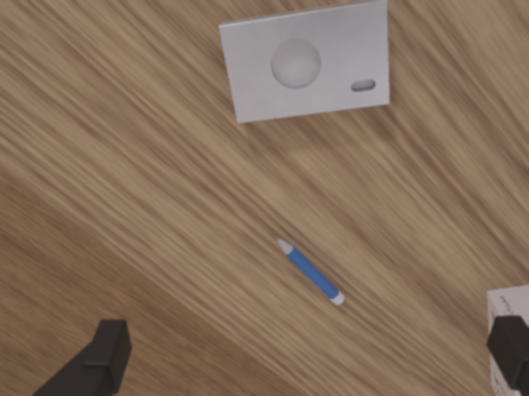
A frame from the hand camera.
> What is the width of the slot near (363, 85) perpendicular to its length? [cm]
1
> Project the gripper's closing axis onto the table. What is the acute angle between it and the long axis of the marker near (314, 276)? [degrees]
49
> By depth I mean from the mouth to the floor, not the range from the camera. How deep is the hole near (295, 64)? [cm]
1
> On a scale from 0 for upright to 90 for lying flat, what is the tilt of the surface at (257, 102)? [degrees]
90
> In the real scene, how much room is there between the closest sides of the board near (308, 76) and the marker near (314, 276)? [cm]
12
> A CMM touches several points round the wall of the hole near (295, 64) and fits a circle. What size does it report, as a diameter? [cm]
4
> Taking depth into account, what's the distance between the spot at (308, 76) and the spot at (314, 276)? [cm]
20
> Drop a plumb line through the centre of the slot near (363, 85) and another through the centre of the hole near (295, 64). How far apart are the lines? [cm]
5
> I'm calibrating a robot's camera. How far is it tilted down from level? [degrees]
60
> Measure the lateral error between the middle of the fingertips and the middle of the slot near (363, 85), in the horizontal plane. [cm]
5
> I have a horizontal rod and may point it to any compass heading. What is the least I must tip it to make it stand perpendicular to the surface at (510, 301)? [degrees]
0
